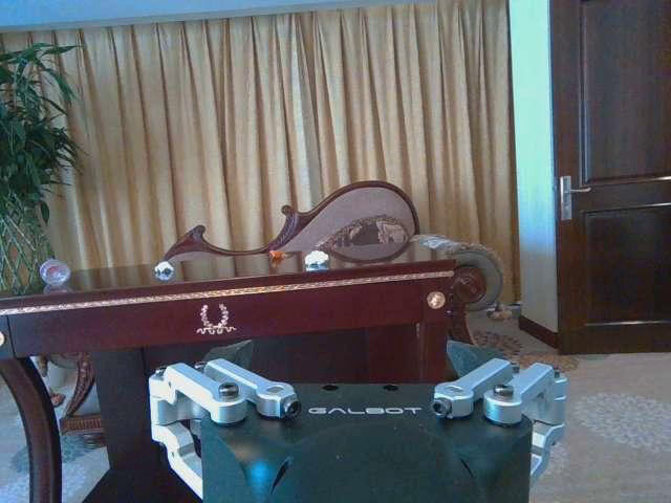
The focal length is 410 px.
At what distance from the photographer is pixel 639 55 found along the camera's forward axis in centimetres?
208.1

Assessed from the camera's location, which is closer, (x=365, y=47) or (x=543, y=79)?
(x=543, y=79)

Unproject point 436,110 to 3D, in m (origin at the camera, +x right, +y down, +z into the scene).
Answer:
(0.794, -1.084, 3.082)

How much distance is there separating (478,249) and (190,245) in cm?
172.1

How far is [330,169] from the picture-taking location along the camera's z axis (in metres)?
3.110

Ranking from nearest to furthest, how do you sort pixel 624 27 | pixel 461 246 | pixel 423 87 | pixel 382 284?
pixel 382 284 < pixel 461 246 < pixel 624 27 < pixel 423 87

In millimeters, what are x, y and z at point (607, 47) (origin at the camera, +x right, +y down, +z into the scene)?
(1427, -1069, 2102)

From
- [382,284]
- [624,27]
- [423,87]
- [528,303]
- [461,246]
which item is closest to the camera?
[382,284]

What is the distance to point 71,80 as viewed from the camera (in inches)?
115.77

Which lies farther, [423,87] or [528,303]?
[423,87]

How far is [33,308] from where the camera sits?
3.201 ft

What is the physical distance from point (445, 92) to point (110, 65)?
8.073 ft

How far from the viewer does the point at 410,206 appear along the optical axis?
2607 mm

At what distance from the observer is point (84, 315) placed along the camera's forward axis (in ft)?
3.231

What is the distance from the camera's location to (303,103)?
300.4 centimetres

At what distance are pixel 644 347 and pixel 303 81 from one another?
2725 mm

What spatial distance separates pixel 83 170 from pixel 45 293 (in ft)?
7.973

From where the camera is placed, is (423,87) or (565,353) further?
(423,87)

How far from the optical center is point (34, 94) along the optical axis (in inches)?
96.30

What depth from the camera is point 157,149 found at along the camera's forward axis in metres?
3.027

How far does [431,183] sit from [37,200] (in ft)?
8.677

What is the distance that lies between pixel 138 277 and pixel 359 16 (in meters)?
2.707

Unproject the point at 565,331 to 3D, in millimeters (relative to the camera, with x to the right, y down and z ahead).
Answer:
(1328, 439, 2311)
